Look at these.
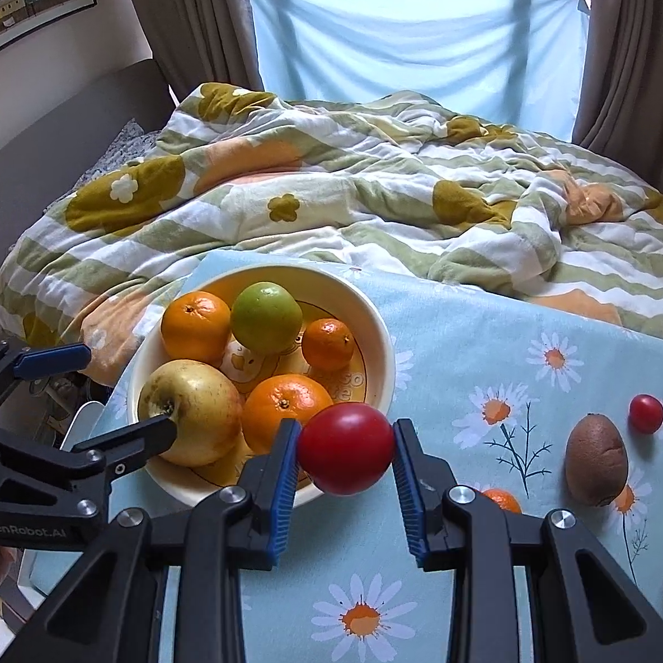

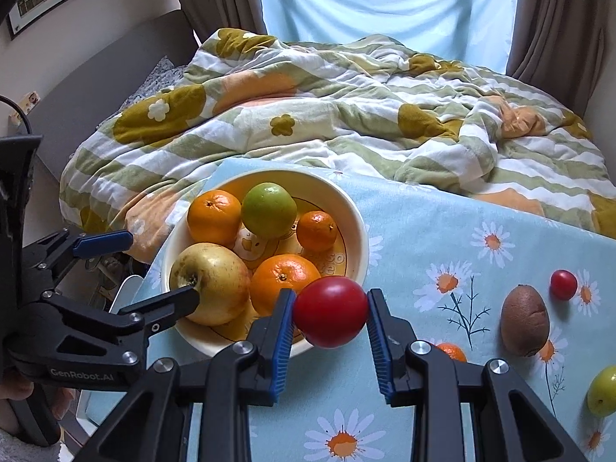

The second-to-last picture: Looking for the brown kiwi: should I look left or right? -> right
